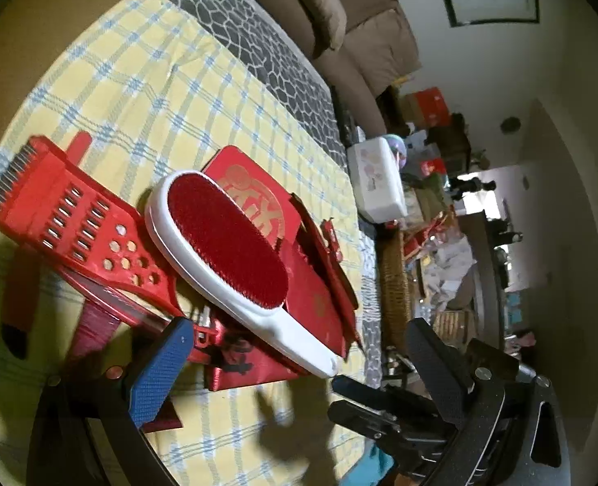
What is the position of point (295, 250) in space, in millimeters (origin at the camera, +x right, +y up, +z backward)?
(-3, -7, -223)

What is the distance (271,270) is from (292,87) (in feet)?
1.141

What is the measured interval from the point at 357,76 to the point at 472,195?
3.059 metres

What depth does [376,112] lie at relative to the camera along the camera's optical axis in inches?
50.87

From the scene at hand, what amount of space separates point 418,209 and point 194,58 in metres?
0.745

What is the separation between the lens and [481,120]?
2093 mm

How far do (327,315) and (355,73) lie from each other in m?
1.404

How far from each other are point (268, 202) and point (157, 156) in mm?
101

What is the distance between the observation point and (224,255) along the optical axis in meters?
0.130

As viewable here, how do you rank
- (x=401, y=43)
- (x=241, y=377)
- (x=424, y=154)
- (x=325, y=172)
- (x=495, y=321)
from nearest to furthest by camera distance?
(x=241, y=377)
(x=325, y=172)
(x=424, y=154)
(x=401, y=43)
(x=495, y=321)

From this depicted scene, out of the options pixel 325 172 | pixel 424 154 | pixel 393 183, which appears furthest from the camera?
pixel 424 154

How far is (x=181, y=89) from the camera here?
0.166 metres

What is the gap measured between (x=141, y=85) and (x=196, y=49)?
0.310 ft

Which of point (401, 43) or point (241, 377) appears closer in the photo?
point (241, 377)

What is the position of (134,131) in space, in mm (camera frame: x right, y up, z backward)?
(-107, 73, -127)

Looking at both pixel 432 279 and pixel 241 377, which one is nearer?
pixel 241 377

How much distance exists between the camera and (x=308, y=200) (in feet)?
1.084

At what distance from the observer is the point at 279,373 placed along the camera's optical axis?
0.621ft

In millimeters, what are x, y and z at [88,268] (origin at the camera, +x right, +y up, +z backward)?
(-99, -12, -87)

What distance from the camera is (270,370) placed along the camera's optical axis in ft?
0.594

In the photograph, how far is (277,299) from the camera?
153 millimetres

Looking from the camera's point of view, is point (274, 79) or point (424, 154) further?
point (424, 154)

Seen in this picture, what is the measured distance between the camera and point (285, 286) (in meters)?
0.167
